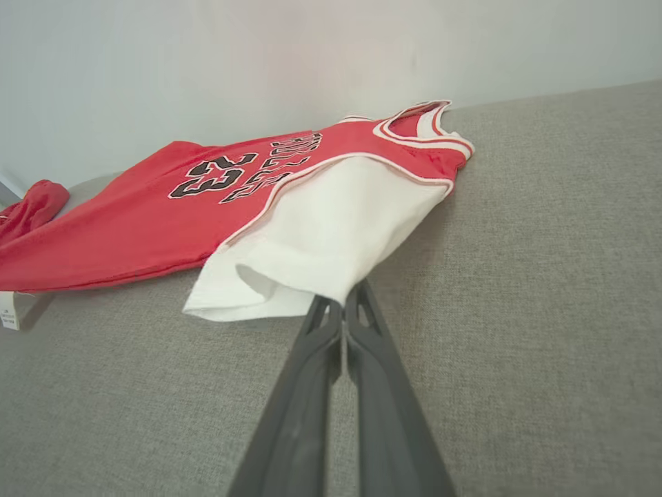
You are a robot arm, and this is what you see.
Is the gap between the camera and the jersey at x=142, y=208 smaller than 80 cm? Yes
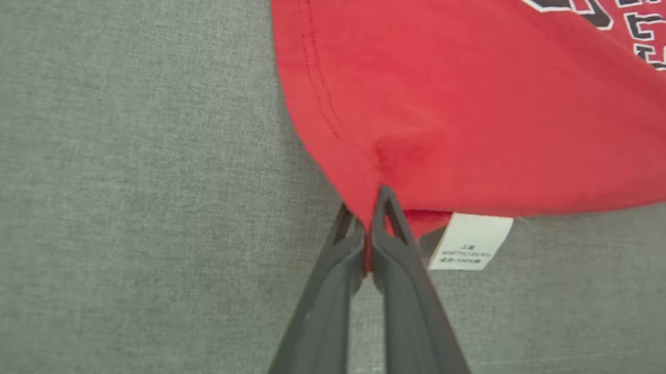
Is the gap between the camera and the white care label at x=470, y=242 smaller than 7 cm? No
